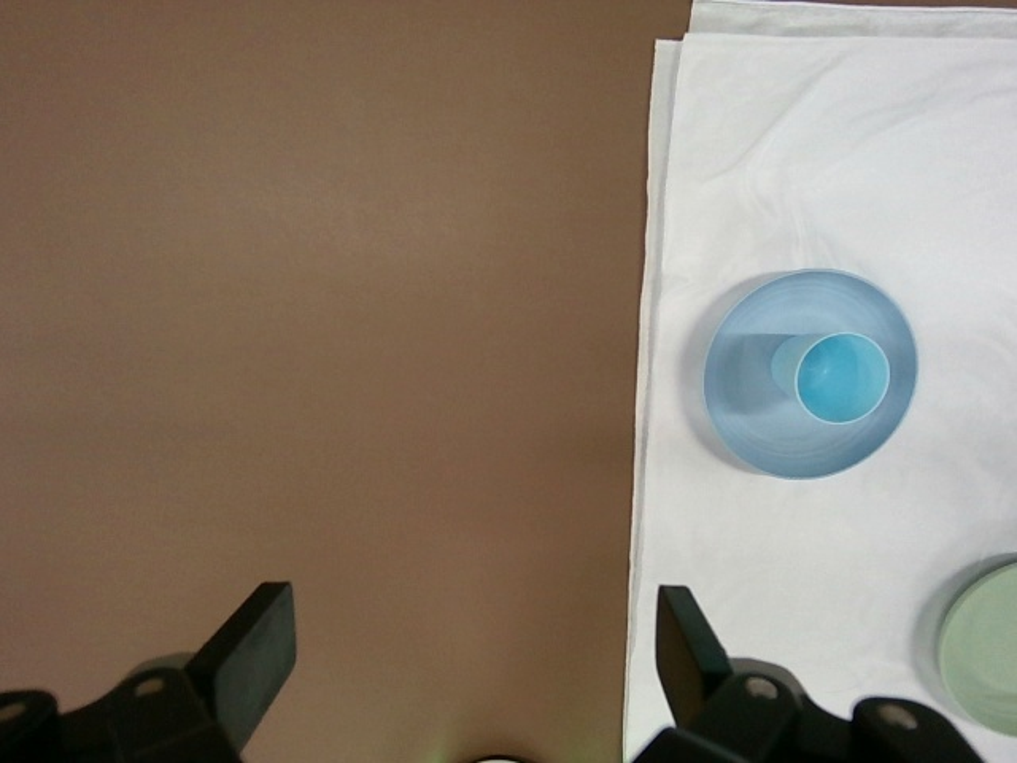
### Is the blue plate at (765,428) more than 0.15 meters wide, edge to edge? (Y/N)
Y

